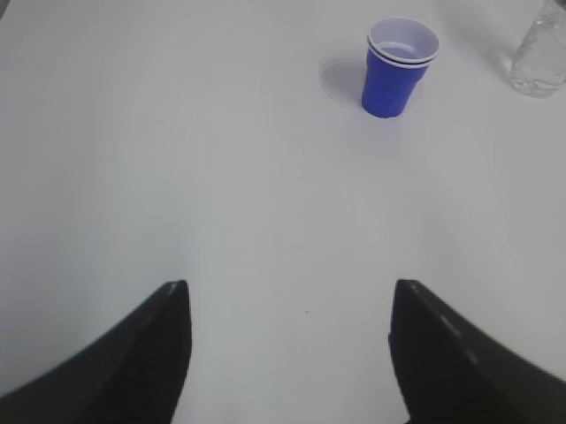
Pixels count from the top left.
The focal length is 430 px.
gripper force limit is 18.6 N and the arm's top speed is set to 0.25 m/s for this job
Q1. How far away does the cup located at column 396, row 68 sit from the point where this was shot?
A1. ~0.443 metres.

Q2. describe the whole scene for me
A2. a blue cup with a pale inside stands on a plain, light-coloured tabletop, near the top of the view. a clear, see-through object is partly cut off at the top right corner. two dark gripper fingers reach in from the bottom, with nothing between them.

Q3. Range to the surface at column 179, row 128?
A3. ~0.467 metres.

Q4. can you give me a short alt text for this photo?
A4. a gripper's view of a blue cup and a clear object on a pale, mostly empty table.

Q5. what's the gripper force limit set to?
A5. the gripper force limit is 18.6 N.

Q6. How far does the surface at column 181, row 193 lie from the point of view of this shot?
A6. ~0.418 metres.

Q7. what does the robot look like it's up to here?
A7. it's probably moving in to pick up something on the table, though its gripper isn't holding anything yet.

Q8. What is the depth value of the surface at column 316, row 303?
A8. ~0.365 metres.

